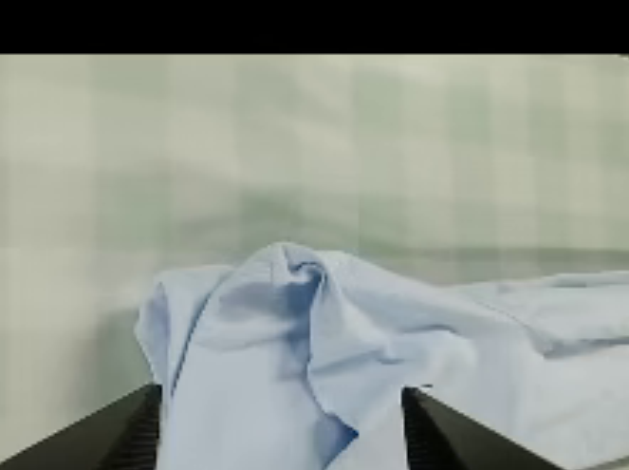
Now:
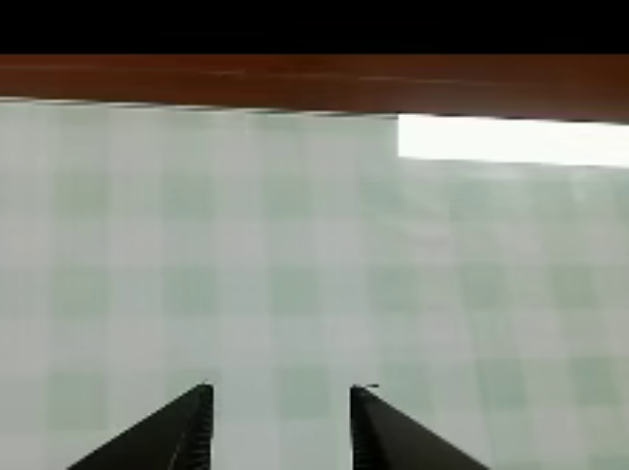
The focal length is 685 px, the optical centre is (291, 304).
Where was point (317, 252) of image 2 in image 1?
[170, 153]
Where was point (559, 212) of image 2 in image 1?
[476, 133]
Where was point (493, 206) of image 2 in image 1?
[406, 114]
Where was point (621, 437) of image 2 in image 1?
[502, 419]
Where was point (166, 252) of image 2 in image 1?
out of view
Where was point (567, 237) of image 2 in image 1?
[480, 168]
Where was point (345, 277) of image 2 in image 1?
[208, 197]
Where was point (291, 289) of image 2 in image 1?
[128, 208]
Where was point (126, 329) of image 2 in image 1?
out of view
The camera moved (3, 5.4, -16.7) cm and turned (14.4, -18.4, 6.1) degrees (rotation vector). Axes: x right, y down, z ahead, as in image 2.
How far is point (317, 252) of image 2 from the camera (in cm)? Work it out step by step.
Match in image 1: (170, 153)
Lens distortion: small
With the camera's turn undone = (170, 153) rotated by (-14.4, 18.4, -6.1) degrees = (387, 331)
Disparity in y = 331 - 252 = 79 px
Pixels from centre = 331 - 304 = 27 px
Depth = (focal length * move down - pixels from centre * move ahead) / disparity = (685 * 5.4 - 27 * (-16.7)) / 79 = (3699 - (-450.9)) / 79 = 4149.9 / 79 = 52.5 cm
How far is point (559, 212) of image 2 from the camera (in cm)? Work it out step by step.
Match in image 1: (476, 133)
Lens distortion: small
With the camera's turn undone = (476, 133) rotated by (-14.4, 18.4, -6.1) degrees = (719, 265)
Disparity in x = 719 - 559 = 160 px
Pixels from centre = 719 - 291 = 428 px
Depth = (focal length * move right - pixels from centre * move ahead) / disparity = (685 * 3 - 428 * (-16.7)) / 160 = (2055 - (-7147.6)) / 160 = 9202.6 / 160 = 57.5 cm
